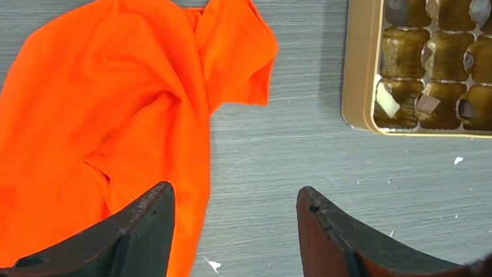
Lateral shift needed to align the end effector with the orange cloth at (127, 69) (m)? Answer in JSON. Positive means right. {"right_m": -0.090}
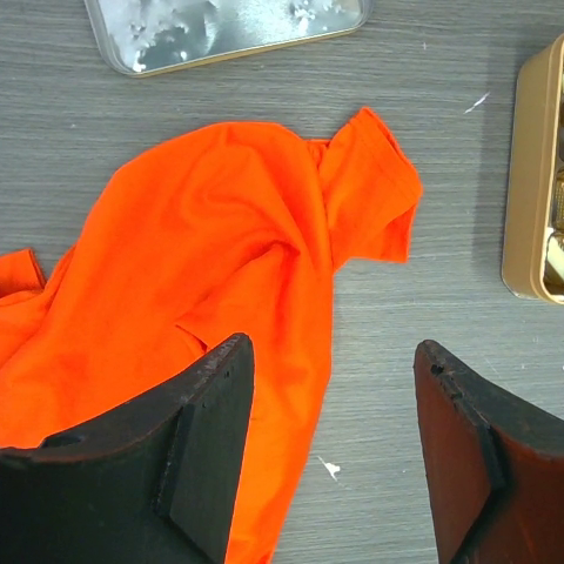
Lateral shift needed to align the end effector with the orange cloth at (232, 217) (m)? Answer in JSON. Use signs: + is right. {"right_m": -0.070}
